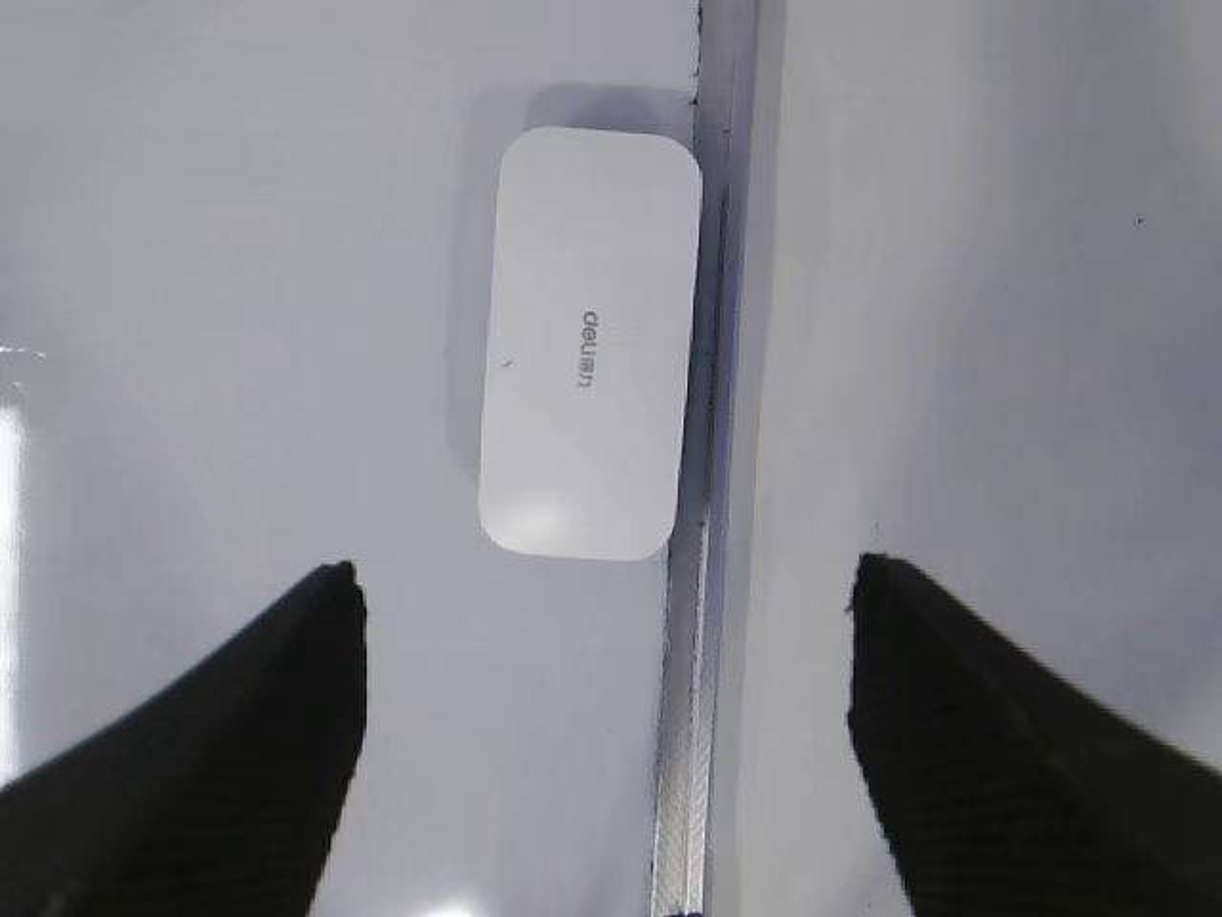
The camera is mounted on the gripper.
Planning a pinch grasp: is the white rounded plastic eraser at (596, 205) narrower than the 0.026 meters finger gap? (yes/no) No.
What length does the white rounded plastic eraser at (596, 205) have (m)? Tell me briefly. around 0.129 meters
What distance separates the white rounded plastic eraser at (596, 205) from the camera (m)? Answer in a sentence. It's about 0.281 meters away.
